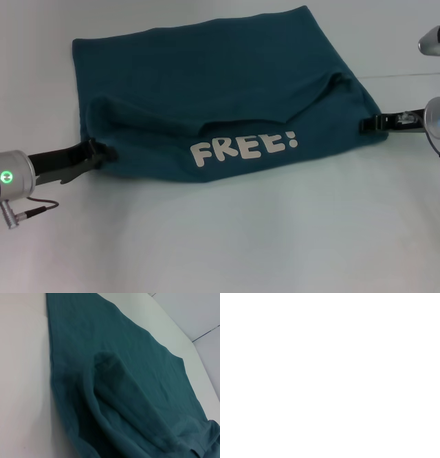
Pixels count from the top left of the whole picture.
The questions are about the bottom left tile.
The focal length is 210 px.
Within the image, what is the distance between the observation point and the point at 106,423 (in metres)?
0.249

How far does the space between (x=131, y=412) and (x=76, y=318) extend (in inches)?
6.93

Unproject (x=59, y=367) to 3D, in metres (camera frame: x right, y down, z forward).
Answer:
(-0.058, -0.011, 0.256)

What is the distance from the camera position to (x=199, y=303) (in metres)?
0.920

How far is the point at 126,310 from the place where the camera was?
0.553m

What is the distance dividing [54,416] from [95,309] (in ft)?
0.839

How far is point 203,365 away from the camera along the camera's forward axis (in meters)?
0.998

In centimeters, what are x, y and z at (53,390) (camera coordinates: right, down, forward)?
(-6.1, 1.5, 23.5)

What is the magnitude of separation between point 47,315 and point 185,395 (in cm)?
42.1

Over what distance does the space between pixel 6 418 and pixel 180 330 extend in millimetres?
961

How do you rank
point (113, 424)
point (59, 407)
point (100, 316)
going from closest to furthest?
point (59, 407) < point (113, 424) < point (100, 316)

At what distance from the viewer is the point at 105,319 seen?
0.422 m

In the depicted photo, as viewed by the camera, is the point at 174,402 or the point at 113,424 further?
the point at 174,402

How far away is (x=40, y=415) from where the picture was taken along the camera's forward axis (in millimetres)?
206

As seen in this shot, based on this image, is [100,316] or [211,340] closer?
[100,316]

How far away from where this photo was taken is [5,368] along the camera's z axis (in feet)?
0.668

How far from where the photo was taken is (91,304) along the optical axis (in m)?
0.404
